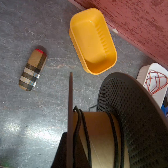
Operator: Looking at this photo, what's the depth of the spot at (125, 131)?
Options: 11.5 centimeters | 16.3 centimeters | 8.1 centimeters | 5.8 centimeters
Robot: 11.5 centimeters
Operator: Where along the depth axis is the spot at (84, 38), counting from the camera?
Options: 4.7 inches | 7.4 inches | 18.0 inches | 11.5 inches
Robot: 18.0 inches
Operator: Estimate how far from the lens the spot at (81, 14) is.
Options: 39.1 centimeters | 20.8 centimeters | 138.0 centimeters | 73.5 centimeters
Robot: 39.1 centimeters
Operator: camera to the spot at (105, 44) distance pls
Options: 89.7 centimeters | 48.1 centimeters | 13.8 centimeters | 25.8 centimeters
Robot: 48.1 centimeters
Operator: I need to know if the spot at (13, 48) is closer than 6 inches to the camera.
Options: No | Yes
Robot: No
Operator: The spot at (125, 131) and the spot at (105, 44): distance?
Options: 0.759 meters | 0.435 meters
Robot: 0.435 meters
